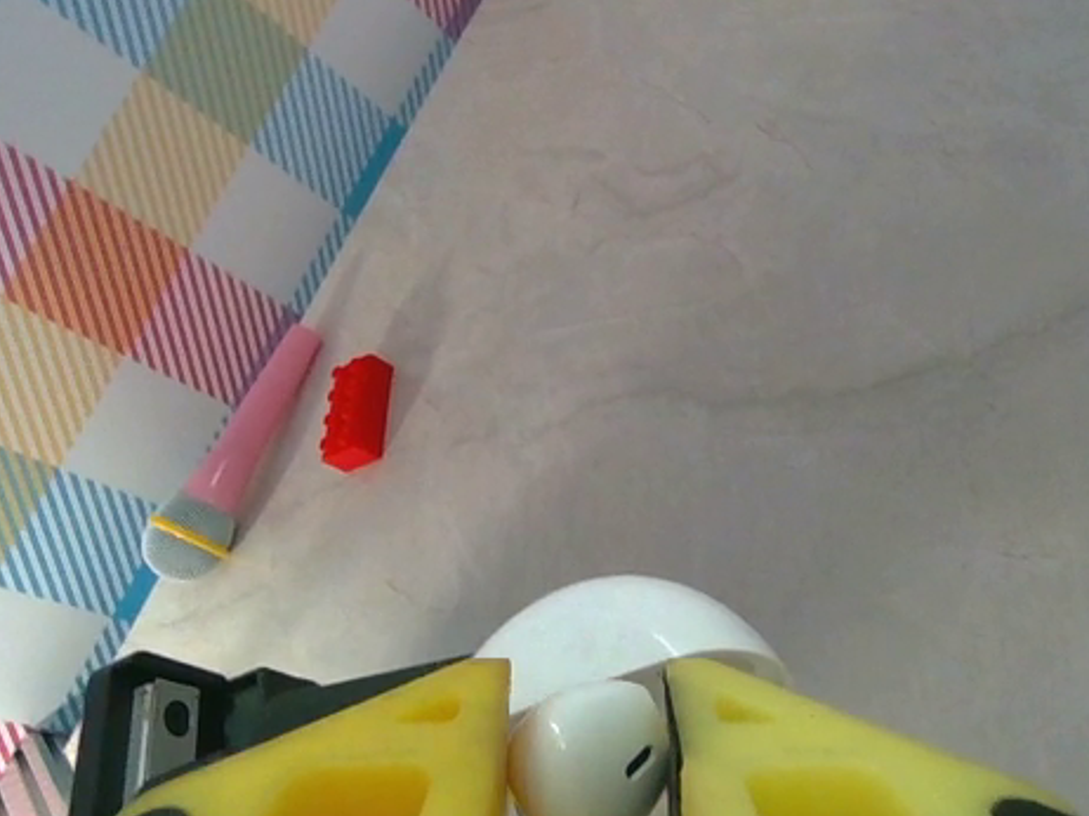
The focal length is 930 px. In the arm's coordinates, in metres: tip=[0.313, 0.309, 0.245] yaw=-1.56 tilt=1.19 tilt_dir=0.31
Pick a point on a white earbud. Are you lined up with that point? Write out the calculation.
White earbud: pixel (585, 762)
Spot straight below the gripper: (588, 708)
Error right in the picture ≈ 0.004 m
Error up in the picture ≈ -0.007 m
Picture right, in the arm's axes = (cos(yaw), sin(yaw)) = (cos(-1.56), sin(-1.56)) = (0.011, -1.000)
Picture up, in the arm's axes = (-sin(yaw), cos(yaw)) = (1.000, 0.011)
Move = error right × picture right + error up × picture up = 0.004 × (0.011, -1.000) + (-0.007) × (1.000, 0.011) = (-0.007, -0.004) m
New position = tip + move = (0.313, 0.309) + (-0.007, -0.004) = (0.306, 0.305) m
Distance to move = √((-0.007)² + (-0.004)²) = 0.008 m
Lined up (within 0.02 m)? 0.008 < 0.02, so yes
